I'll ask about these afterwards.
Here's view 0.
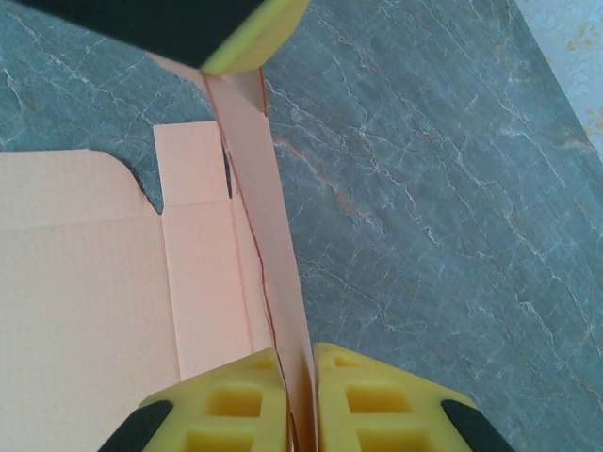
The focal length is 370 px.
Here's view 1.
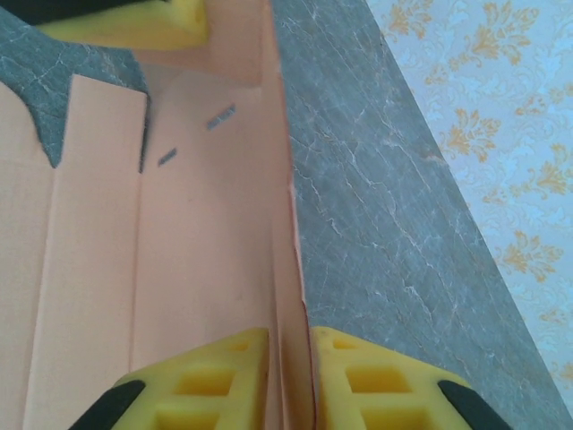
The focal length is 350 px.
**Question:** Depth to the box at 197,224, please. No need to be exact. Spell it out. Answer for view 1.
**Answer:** Six inches.

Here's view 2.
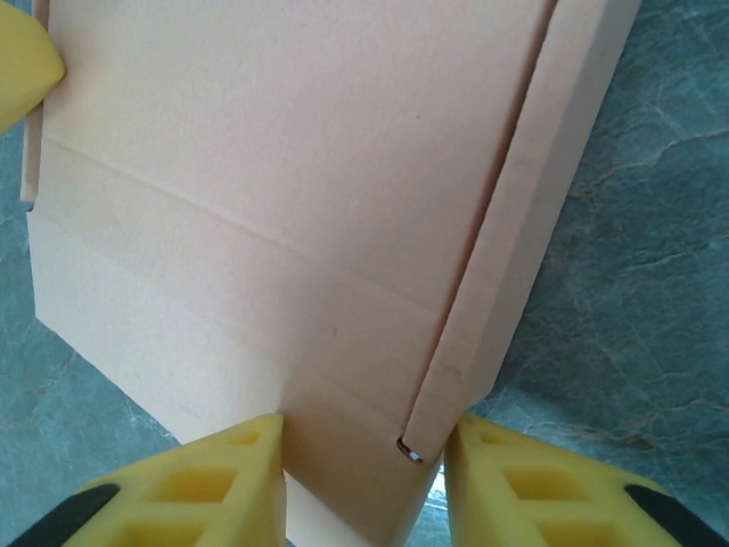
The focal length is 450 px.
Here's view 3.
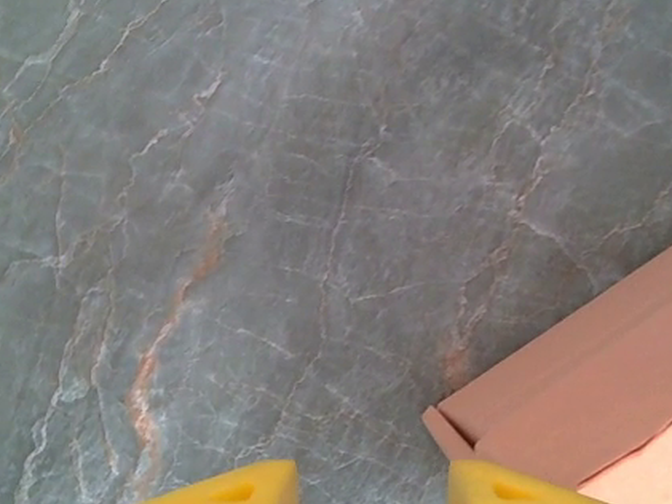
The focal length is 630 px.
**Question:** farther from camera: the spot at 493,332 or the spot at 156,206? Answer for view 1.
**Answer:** The spot at 493,332.

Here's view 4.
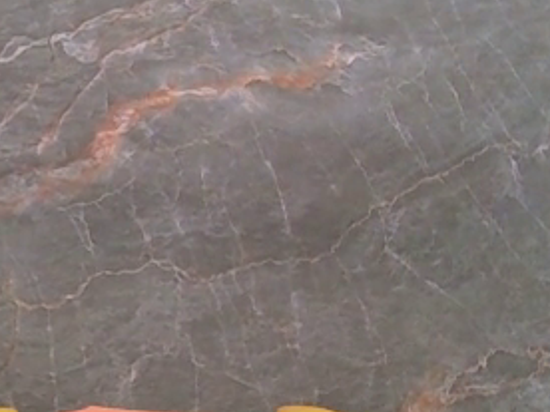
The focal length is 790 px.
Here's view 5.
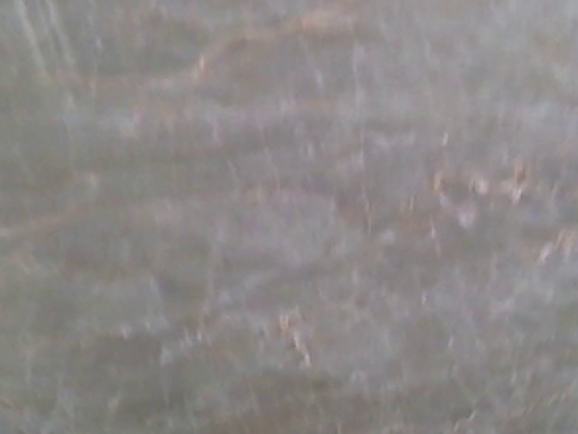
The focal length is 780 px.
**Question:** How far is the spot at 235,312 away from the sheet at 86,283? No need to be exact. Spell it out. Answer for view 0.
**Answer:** Three inches.

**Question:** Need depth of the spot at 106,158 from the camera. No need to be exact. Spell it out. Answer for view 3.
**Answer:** Ten inches.

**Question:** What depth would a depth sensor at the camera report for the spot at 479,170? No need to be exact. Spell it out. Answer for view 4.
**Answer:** Ten inches.

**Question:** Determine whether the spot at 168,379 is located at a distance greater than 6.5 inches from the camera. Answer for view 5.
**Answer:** Yes.

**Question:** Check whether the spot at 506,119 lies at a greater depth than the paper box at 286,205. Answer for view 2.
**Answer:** No.

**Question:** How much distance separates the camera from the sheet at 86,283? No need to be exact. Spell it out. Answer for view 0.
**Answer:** Seven inches.

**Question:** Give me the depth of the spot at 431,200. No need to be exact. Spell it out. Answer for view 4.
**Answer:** Ten inches.

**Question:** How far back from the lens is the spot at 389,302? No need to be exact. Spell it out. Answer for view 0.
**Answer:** Nine inches.

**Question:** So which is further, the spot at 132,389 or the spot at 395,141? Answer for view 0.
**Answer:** The spot at 395,141.

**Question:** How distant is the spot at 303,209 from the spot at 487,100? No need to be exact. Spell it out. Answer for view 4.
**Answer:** Three inches.

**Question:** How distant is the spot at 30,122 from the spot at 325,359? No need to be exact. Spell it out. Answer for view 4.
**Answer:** Four inches.

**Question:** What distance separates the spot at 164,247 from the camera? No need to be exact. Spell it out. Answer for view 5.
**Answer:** Twelve inches.

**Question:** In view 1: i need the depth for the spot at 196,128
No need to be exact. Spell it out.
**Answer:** Seven inches.

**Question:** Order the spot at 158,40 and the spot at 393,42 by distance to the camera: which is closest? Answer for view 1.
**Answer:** The spot at 158,40.

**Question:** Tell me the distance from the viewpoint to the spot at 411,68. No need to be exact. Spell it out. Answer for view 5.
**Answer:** Fourteen inches.

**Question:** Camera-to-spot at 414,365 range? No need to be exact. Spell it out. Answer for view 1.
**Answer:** Three inches.

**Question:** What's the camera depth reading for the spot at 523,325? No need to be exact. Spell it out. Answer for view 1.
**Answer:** Fifteen inches.

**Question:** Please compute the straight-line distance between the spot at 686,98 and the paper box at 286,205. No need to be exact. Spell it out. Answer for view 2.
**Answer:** Three inches.

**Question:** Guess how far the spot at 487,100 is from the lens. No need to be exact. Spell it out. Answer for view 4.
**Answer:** Ten inches.

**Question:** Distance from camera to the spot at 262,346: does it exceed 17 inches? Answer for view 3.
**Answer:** No.

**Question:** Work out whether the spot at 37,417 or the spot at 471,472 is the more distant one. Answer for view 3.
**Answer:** The spot at 37,417.

